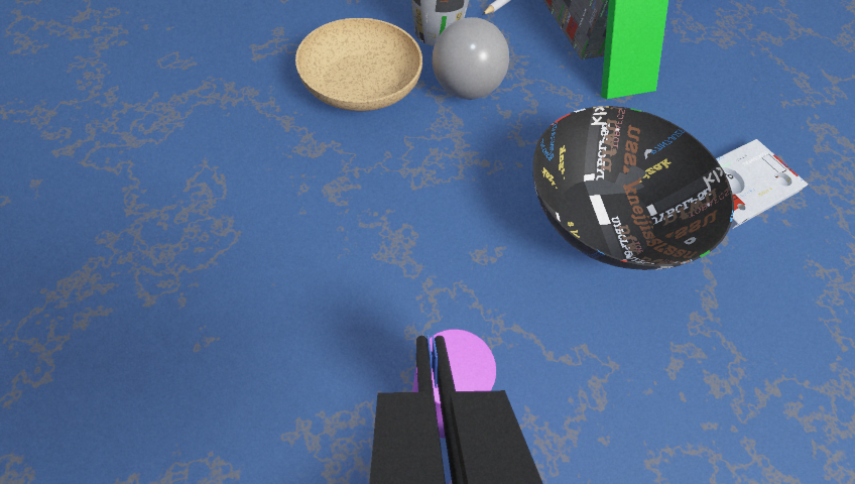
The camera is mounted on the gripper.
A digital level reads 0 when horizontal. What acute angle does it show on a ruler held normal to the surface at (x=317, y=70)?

57°

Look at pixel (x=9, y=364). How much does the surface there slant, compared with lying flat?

0°

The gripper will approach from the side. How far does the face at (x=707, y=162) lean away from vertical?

17°

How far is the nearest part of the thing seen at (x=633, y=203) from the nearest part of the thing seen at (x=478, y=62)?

6.7 centimeters

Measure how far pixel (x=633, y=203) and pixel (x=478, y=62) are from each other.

15.5 centimeters

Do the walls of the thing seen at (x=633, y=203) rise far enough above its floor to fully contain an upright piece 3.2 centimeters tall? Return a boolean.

True

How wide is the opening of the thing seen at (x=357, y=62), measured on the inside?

9.6 centimeters

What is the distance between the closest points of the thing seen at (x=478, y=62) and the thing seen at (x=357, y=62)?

0.8 centimeters

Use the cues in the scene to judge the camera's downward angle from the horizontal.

59°

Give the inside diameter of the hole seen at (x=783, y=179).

1.3 centimeters

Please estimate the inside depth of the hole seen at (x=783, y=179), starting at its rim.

0.4 centimeters

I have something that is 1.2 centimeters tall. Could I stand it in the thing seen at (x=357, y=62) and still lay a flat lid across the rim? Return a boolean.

True

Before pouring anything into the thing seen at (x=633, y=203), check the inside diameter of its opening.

12.7 centimeters

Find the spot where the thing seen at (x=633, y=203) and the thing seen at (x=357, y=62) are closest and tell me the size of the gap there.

11.2 centimeters

